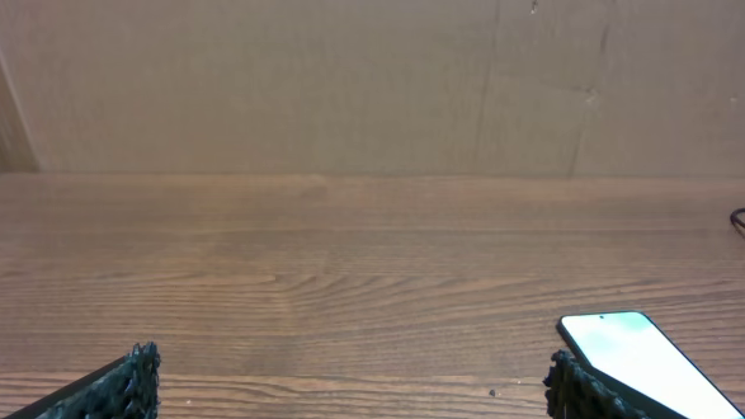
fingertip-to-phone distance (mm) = 304
